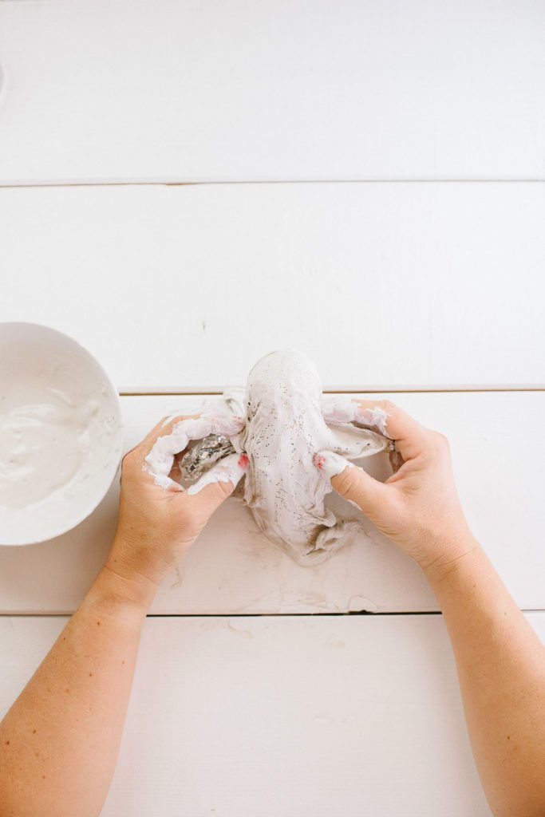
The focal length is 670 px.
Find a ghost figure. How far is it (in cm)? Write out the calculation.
Location: (278, 450)
Edge pixels: (160, 438), (396, 467)
Size in the image = √((396 - 160)² + (467 - 438)²) = 238 px
Actual size ≈ 20.5 cm
Depth = focal length · actual size / size in the image = 670 · 20.5 / 238 = 57.7 cm
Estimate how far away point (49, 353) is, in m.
0.61
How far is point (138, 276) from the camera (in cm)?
67.9
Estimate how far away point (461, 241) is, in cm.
69.2
